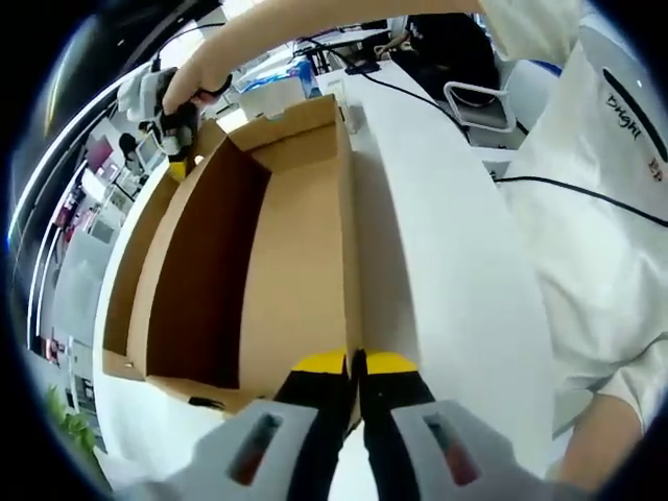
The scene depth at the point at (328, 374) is 3 in.
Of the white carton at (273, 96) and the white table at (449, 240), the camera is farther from the white carton.
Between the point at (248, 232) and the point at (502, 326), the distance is 11 in.
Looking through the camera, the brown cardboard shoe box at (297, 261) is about 8 in away.
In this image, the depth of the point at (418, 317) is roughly 7 in.
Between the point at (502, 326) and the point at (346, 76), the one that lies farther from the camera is the point at (346, 76).
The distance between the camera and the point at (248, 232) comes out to 10 in.
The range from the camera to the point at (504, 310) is 6 in.
